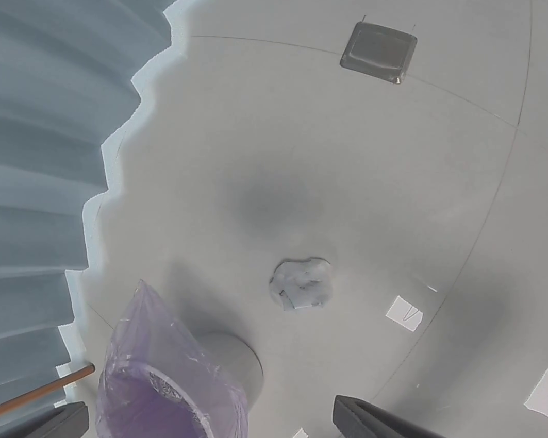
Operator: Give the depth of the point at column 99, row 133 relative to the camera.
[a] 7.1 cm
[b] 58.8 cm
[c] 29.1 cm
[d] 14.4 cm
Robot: b
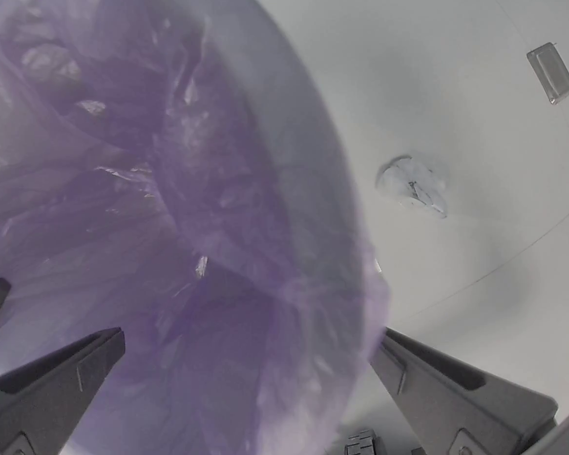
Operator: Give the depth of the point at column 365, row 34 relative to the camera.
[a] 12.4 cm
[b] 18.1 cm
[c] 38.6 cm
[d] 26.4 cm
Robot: c
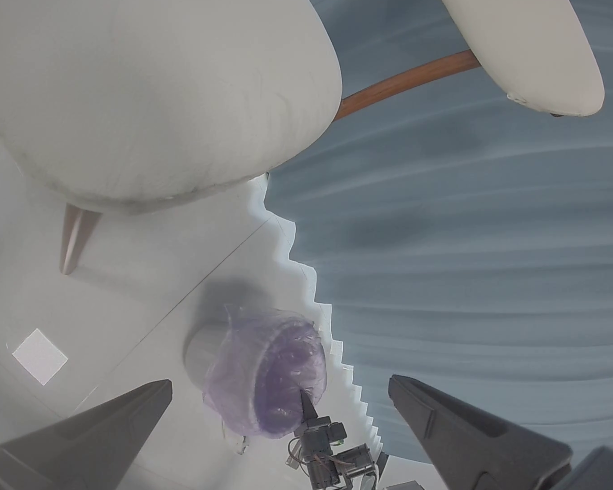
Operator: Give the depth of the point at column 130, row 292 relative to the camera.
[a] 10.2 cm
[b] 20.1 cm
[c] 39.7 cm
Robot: c
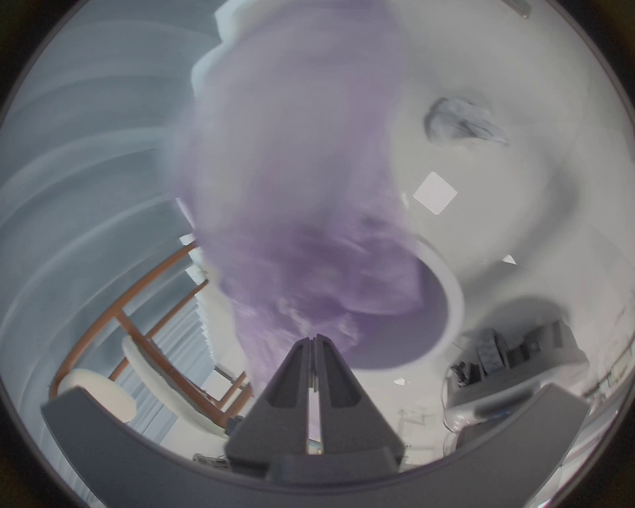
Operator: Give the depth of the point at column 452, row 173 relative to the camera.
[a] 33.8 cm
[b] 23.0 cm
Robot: b
